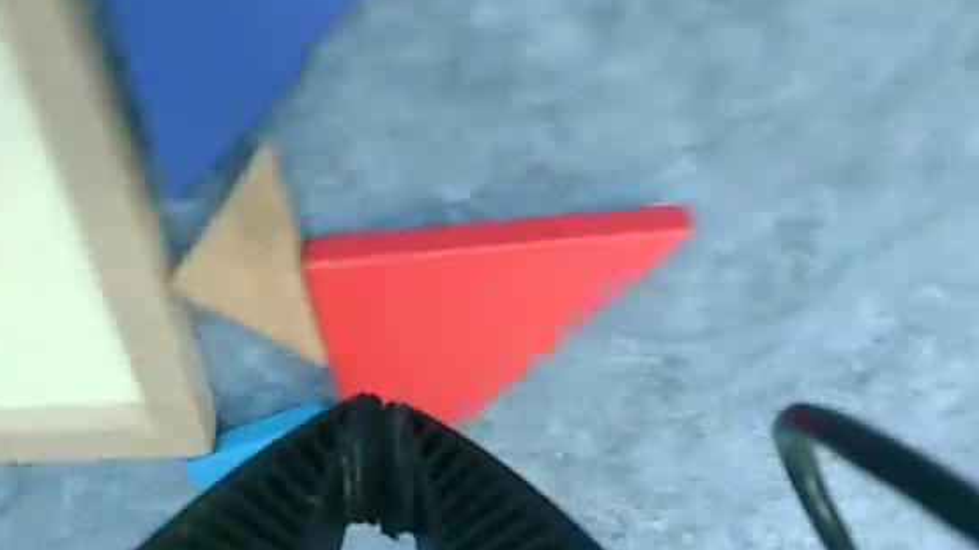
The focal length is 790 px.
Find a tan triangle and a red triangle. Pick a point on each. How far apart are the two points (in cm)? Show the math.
Tan triangle: pixel (253, 269), depth ≈ 14.0 cm
Red triangle: pixel (469, 297), depth ≈ 14.5 cm
Difference across the image ≈ 3.8 cm
Depth difference = 14.5 - 14.0 = 0.5 cm
Total distance = √(difference across the image² + depth difference²) = √(3.8² + 0.5²) = 3.8 cm
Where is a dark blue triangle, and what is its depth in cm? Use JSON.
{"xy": [228, 4], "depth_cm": 11.2}
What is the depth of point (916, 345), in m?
0.165
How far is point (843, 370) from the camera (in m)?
0.169
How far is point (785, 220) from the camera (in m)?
0.146
